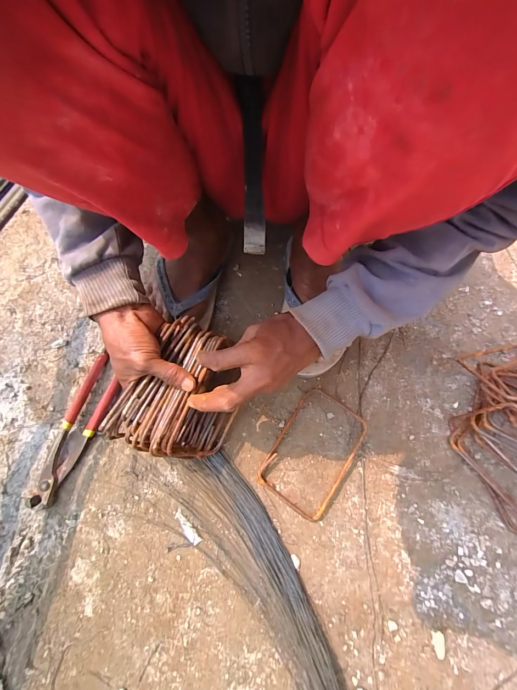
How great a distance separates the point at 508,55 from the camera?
91 mm

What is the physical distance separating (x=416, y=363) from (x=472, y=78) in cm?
42.0

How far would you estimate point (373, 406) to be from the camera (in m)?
0.45

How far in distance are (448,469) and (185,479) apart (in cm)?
34.8

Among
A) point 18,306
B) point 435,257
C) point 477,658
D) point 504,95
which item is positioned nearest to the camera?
point 504,95

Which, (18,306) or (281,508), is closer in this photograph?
(281,508)

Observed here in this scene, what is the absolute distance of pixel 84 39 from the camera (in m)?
0.13

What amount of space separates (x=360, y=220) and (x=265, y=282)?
1.033ft

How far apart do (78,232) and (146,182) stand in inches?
5.98

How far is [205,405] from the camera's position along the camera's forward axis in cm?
31.4

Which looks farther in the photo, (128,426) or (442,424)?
(442,424)

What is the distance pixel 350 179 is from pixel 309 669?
0.47m

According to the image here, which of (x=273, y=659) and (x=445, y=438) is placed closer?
(x=273, y=659)

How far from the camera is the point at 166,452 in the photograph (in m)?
0.35

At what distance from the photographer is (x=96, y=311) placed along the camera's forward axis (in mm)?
330

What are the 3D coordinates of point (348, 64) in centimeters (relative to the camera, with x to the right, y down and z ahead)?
(3.8, -12.0, 13.3)

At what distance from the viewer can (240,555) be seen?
381 mm

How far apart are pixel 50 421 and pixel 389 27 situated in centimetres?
52.9

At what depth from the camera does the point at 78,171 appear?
0.585 ft

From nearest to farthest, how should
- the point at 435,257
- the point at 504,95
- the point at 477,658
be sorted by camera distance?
the point at 504,95 → the point at 435,257 → the point at 477,658

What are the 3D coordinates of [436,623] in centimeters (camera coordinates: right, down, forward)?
(20.3, 31.8, 35.6)

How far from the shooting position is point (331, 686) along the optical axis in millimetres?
321

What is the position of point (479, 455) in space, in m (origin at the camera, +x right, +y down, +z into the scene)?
(0.298, 0.149, 0.418)
